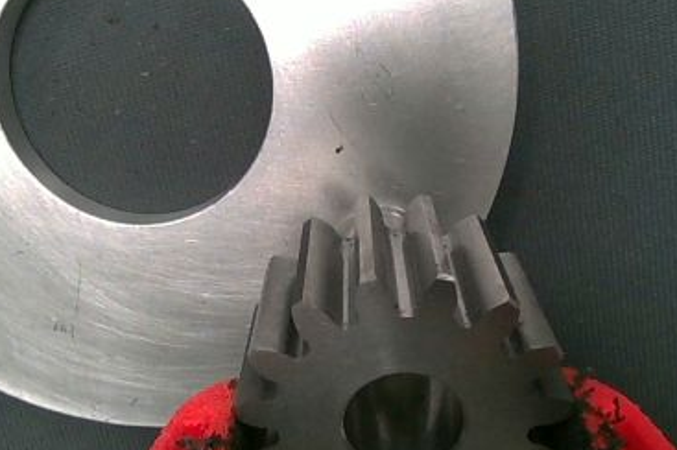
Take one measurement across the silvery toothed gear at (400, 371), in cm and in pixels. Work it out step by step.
Physical size ≈ 3.8 cm
Edge pixels: (241, 416), (550, 330)
Size in pixels = sqrt((550 - 241)^2 + (416 - 330)^2) = 321 px
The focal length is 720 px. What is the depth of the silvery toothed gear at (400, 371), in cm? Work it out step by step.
Distance from the camera = focal length * physical size / size in pixels = 720 * 3.8 / 321 = 8.5 cm
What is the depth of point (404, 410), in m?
0.094
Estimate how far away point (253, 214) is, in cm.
13.4
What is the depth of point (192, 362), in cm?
14.3
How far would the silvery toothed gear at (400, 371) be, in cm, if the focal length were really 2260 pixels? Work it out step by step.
Distance from the camera = focal length * physical size / size in pixels = 2260 * 3.8 / 321 = 26.8 cm
